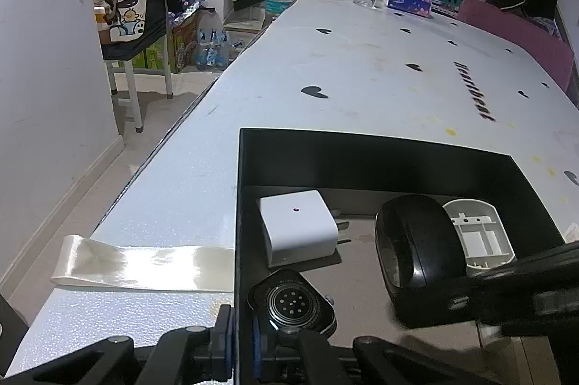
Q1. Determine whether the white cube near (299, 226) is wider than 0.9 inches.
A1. Yes.

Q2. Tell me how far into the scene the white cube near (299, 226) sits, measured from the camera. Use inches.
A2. The distance between the lens and the white cube near (299, 226) is 8 inches.

